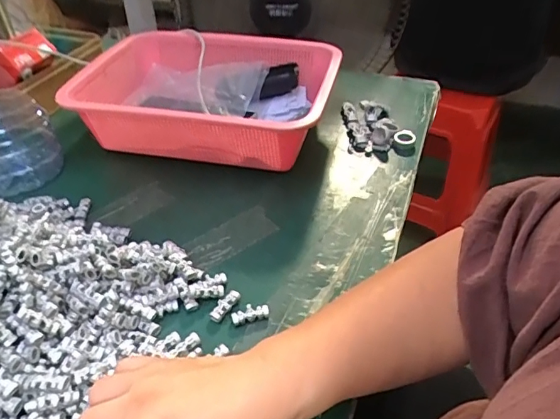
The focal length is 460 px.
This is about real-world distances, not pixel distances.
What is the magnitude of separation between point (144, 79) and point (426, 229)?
1015 mm

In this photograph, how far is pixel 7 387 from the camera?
1.021ft

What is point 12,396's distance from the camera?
31.1 centimetres

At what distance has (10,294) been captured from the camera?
349 mm

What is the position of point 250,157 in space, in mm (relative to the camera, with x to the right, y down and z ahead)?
(-33, -57, 507)

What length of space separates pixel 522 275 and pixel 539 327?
0.134ft

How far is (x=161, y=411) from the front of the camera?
0.246 m

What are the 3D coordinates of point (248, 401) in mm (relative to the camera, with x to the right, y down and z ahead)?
(-17, 104, 253)

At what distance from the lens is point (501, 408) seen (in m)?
0.230

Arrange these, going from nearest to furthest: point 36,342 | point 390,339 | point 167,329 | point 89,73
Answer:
1. point 390,339
2. point 36,342
3. point 167,329
4. point 89,73

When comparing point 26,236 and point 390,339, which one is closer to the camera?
point 390,339

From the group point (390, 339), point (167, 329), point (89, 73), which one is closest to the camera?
point (390, 339)

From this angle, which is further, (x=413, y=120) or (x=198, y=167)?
(x=413, y=120)

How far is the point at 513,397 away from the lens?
0.742ft

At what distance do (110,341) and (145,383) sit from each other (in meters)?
0.097

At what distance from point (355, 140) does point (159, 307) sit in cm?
31.3

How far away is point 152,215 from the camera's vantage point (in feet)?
1.571

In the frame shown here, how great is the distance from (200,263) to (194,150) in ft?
0.506

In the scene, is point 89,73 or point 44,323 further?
point 89,73

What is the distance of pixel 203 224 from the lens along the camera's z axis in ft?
1.543

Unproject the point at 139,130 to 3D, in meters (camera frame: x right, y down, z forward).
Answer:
(-0.157, -0.088, 0.517)

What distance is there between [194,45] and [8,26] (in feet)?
0.888

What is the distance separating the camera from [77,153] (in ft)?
1.833
